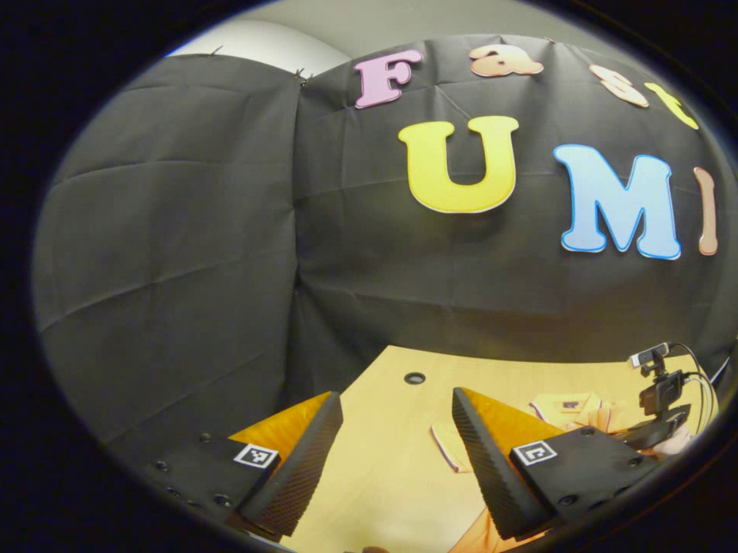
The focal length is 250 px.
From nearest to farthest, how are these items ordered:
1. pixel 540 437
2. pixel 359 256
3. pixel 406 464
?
pixel 540 437 → pixel 406 464 → pixel 359 256

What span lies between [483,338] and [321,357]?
2.233 ft

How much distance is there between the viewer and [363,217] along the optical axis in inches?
32.75

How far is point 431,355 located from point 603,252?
2.040 feet

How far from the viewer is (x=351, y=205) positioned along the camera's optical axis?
86.2cm

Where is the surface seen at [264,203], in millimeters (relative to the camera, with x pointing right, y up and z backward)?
(-441, 345, -923)

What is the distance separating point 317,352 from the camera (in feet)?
3.30

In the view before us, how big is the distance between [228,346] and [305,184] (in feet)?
2.67

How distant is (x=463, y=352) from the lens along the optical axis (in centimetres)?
67.2

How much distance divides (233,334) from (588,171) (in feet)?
4.16

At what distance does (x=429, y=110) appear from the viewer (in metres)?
0.70

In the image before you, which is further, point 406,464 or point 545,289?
point 545,289

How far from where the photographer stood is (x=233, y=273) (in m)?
0.79

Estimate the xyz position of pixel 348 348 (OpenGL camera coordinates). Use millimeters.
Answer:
(-83, -314, -913)

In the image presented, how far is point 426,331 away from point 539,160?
0.68 meters

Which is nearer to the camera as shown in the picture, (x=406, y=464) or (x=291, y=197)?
(x=406, y=464)

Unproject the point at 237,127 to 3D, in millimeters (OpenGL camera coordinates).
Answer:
(-606, 741, -783)

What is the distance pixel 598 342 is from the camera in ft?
1.50

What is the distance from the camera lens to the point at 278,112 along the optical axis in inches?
38.11

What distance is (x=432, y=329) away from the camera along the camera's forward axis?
2.328 ft

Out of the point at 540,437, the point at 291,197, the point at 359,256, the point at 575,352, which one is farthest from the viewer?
the point at 291,197

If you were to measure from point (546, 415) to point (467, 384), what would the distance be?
9.26 inches

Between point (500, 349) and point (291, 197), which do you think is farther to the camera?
point (291, 197)
